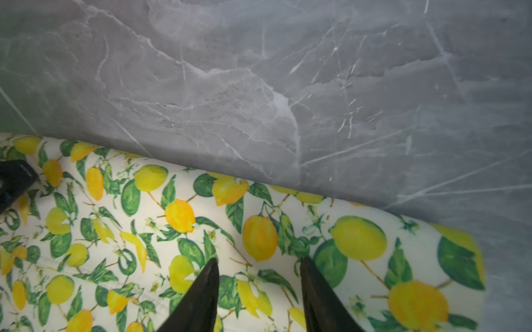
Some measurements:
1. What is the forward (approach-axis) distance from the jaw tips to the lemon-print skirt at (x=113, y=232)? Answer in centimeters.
approximately 4.1 centimeters
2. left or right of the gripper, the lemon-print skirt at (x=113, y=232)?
left
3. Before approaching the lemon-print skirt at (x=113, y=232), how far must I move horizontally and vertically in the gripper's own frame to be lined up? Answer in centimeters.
left 11.3 centimeters; down 2.0 centimeters
